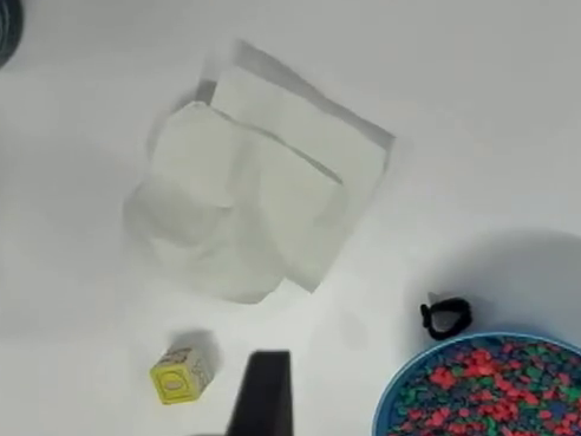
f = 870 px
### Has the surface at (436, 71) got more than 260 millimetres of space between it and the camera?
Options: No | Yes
Yes

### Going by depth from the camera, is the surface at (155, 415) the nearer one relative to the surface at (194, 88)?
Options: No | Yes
No

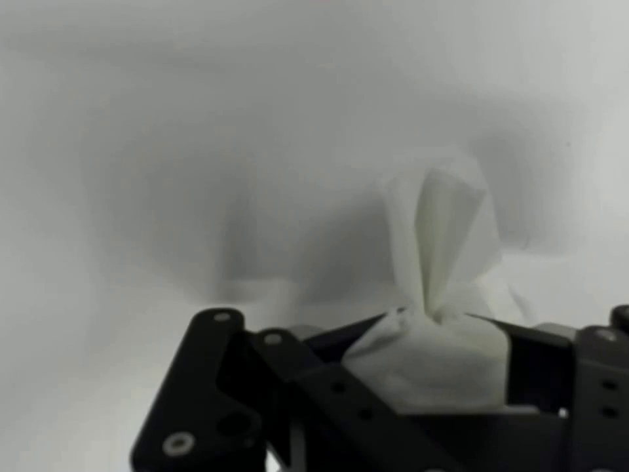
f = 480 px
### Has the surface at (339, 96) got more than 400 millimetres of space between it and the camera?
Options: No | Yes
No

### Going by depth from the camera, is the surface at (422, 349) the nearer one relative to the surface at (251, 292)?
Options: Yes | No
Yes

